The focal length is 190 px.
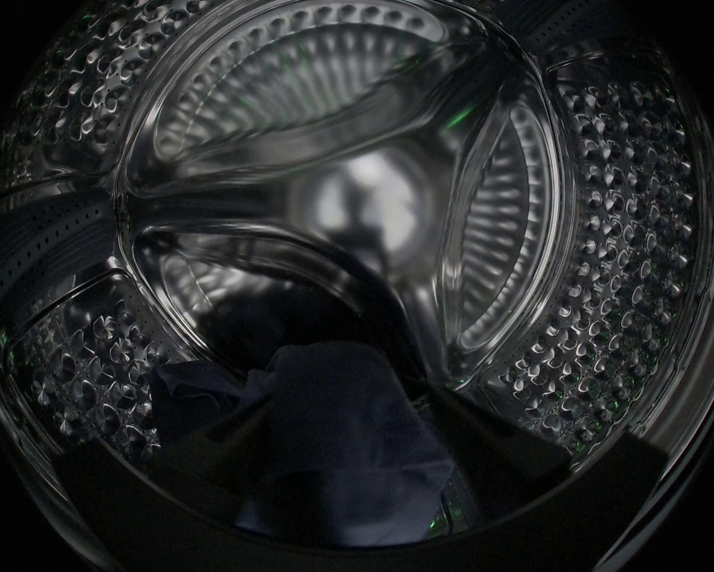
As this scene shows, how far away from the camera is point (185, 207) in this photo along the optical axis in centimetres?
11.5

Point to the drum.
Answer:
(617,246)
